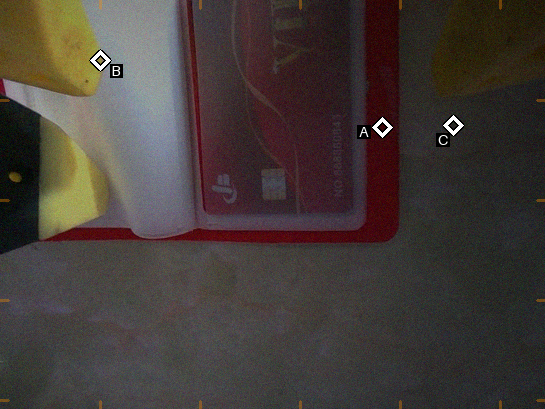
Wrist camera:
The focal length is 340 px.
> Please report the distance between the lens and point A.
around 11.2 cm
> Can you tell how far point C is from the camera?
around 11.3 cm
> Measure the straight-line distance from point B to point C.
around 11.3 cm
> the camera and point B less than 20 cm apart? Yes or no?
yes
